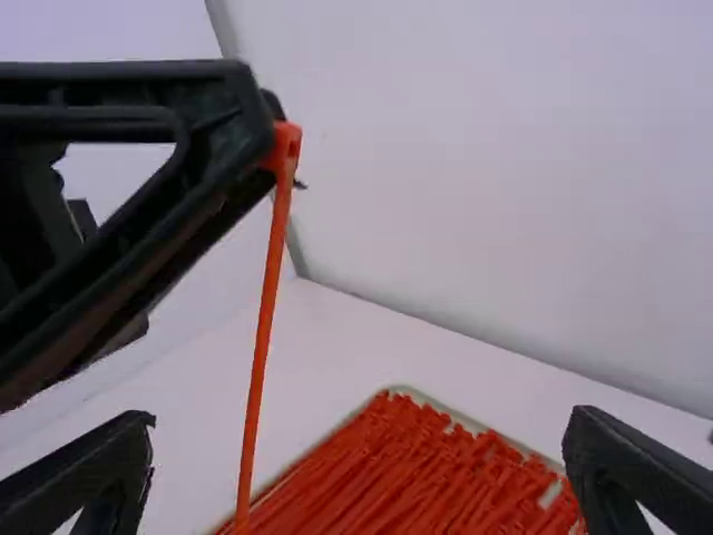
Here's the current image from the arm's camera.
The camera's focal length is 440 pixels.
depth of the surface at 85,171 About 63.6 centimeters.
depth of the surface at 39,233 About 9.3 centimeters.
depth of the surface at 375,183 About 65.4 centimeters.
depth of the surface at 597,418 About 8.3 centimeters.
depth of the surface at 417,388 About 54.1 centimeters.
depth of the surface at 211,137 About 7.0 centimeters.
